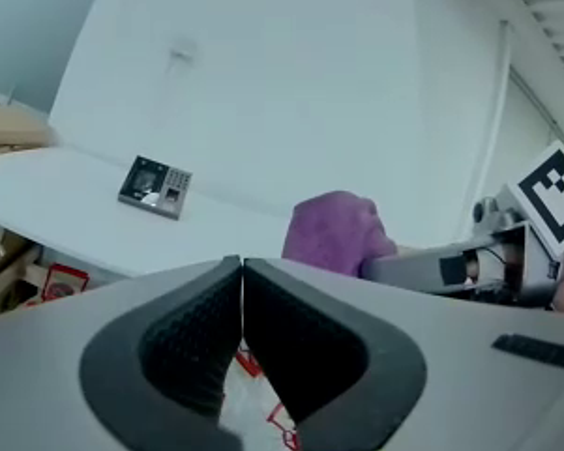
[request] At what distance from the camera does the spot at (x=152, y=58) appear (cm)? Just the number.
[reply] 80.2
[request] Hey, which is nearer the camera, the spot at (x=79, y=289) or the spot at (x=267, y=85)?
[reply] spot at (x=79, y=289)
[request] Guess how far the spot at (x=332, y=6) is from the lens. In cm, please. Just the number.
[reply] 96.9
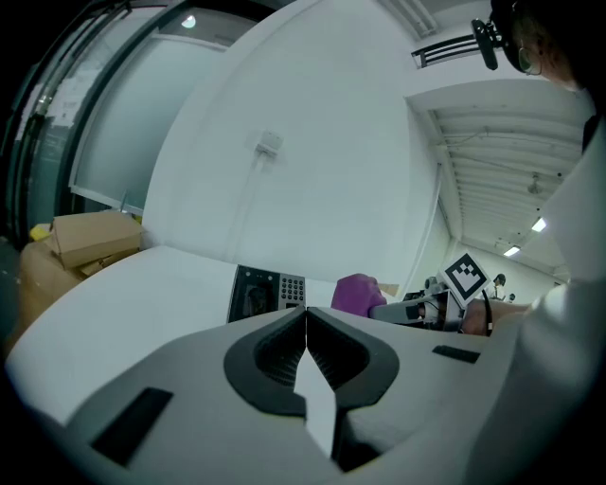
[request] At what distance from the camera does the spot at (x=361, y=140) appear (cm)? Just the number.
[reply] 69.0
[request] Hey, which is nearer the camera, the spot at (x=274, y=297) or the spot at (x=189, y=219)?
[reply] spot at (x=274, y=297)
[request] Guess how far the spot at (x=269, y=210) is from the lens. In cm, please. Just the number.
[reply] 58.5
